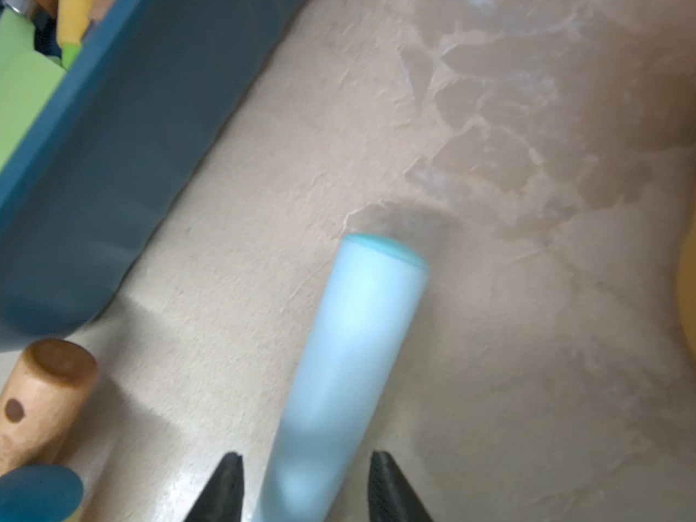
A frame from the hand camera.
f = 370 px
The separation between the fingertips and the pale blue shovel at pixel [349, 345] measures 3.5 centimetres.
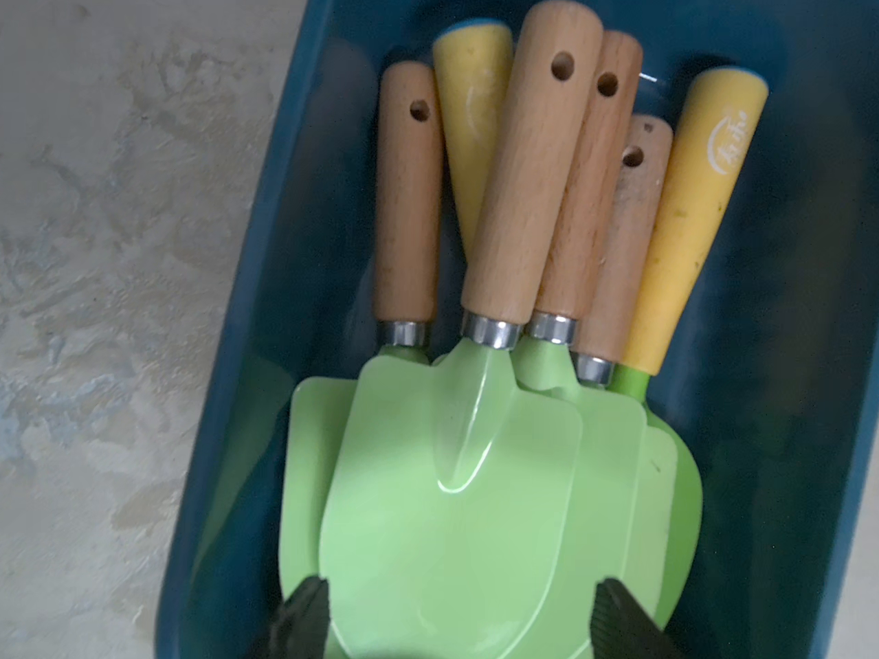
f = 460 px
The separation between the fingertips and the dark blue bin at pixel [828, 226] measures 14.6 centimetres.
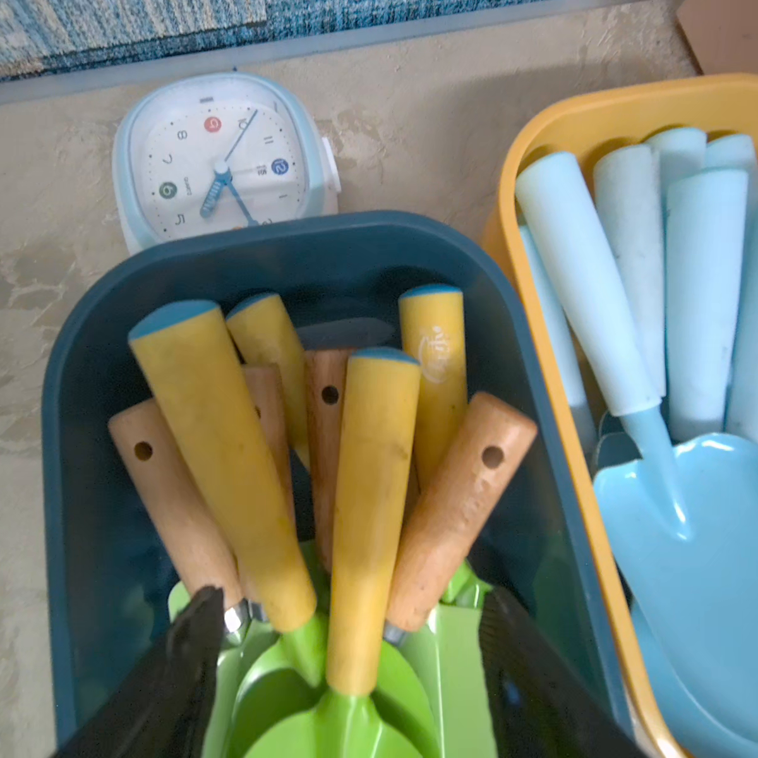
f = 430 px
The separation between the fingertips and the pale blue clock at pixel [224, 158] measures 17.5 centimetres.
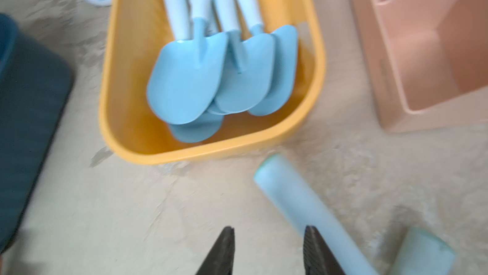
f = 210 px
The separation between the fingertips and the pale blue shovel handle at pixel [295, 198] measures 3.7 centimetres.
